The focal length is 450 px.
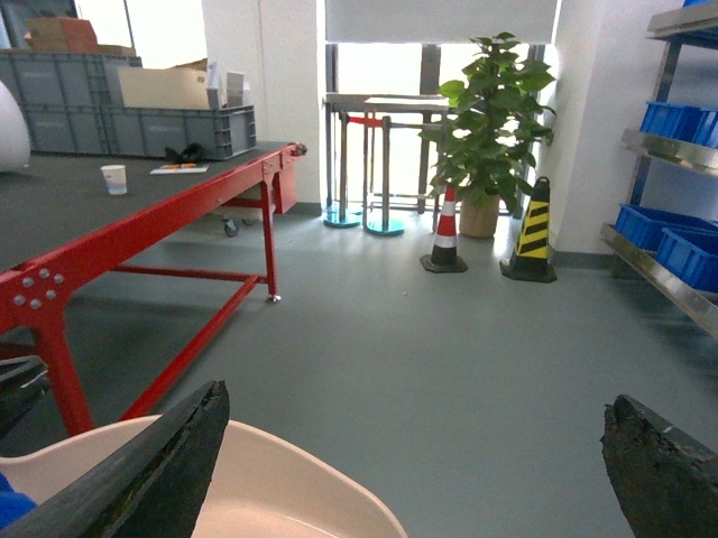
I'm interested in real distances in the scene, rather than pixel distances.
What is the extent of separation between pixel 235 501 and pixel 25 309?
0.977m

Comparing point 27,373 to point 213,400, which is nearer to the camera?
point 213,400

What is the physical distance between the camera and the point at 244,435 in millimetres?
244

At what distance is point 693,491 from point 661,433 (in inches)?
0.44

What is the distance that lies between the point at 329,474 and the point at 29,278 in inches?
40.47

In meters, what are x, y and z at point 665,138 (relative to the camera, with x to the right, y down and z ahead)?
(1.496, -0.709, 2.237)

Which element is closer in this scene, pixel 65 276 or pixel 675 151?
pixel 65 276

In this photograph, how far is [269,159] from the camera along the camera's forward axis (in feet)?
7.698

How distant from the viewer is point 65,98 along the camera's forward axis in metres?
2.206

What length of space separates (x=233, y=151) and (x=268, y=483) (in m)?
2.253

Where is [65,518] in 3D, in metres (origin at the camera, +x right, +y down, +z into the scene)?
(-0.043, 0.034, 0.063)

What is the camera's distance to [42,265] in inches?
39.11

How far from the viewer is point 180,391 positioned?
1.870m

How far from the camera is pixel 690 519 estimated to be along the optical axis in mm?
73

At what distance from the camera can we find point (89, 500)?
0.213ft

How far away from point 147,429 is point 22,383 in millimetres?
351

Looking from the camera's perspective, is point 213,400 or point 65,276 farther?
point 65,276

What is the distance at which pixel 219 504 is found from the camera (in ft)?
0.802

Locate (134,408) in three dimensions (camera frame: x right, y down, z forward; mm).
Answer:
(-793, 441, 1519)

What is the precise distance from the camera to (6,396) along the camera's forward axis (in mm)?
334

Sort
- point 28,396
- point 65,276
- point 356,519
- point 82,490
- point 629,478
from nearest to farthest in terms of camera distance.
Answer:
point 82,490 → point 629,478 → point 356,519 → point 28,396 → point 65,276

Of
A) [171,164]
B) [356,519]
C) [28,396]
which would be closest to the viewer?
[356,519]
